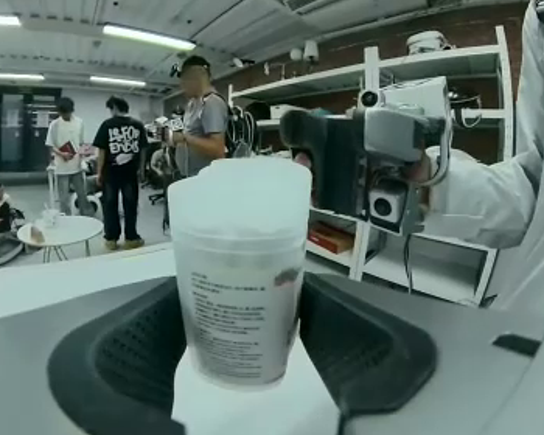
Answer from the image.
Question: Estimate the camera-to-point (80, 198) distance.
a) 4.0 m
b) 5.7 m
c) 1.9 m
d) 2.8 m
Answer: d

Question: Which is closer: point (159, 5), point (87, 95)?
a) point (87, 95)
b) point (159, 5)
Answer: b

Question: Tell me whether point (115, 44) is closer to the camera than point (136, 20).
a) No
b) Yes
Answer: a

